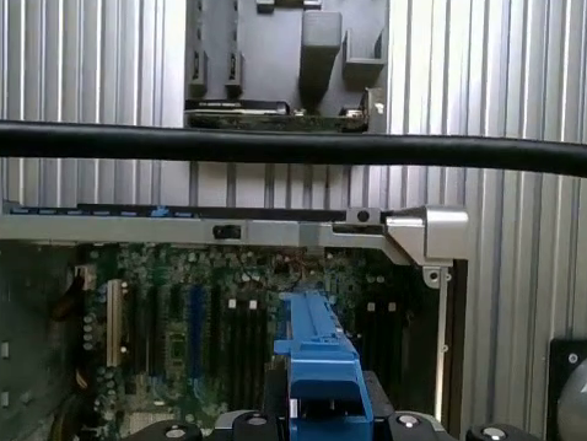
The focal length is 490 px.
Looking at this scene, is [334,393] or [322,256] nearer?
[334,393]

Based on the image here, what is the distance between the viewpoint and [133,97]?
0.506 metres

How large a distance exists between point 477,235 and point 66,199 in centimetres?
43.1

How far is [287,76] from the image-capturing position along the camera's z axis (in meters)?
0.502

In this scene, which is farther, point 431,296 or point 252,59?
point 252,59

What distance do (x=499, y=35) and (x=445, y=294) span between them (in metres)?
0.319

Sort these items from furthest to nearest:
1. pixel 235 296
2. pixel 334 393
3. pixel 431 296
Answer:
pixel 235 296
pixel 431 296
pixel 334 393

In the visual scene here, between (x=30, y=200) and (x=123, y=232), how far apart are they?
0.754 feet

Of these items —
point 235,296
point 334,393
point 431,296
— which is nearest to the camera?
point 334,393

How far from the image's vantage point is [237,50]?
1.601ft

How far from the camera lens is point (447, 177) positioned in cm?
51.1

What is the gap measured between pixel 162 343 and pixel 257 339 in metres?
0.097

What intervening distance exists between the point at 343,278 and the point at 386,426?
1.250ft

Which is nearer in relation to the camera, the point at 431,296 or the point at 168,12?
the point at 431,296

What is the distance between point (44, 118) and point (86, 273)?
0.564 feet

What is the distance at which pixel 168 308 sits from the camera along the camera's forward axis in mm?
485

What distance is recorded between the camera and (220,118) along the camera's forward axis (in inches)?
17.05

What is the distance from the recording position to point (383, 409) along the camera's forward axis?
11.9 cm

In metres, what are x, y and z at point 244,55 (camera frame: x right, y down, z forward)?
(-0.050, -0.167, 0.502)

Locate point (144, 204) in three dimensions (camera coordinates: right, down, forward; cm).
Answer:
(-15.5, -1.6, 50.0)

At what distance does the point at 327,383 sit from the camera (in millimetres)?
116

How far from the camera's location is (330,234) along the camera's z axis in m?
0.353

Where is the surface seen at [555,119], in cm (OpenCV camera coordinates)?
(27.2, -10.4, 51.2)
